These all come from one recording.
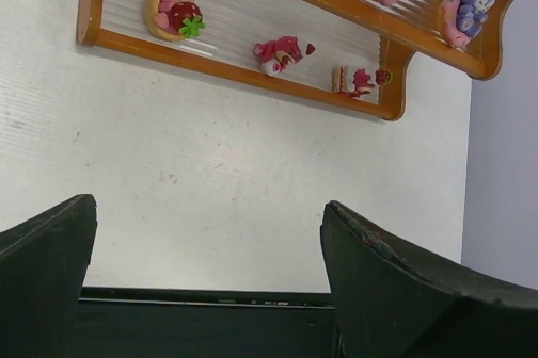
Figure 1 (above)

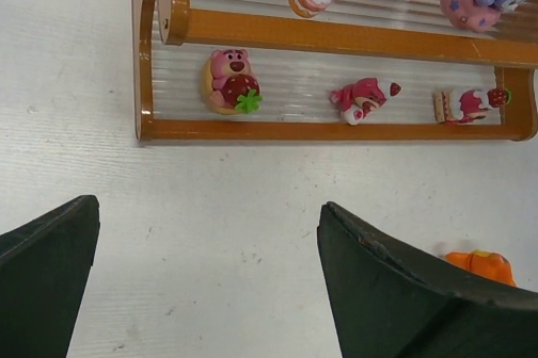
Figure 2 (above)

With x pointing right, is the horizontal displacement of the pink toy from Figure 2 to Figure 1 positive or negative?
Negative
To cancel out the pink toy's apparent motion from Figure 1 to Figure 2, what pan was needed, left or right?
Right
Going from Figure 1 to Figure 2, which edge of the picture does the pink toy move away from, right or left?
Left
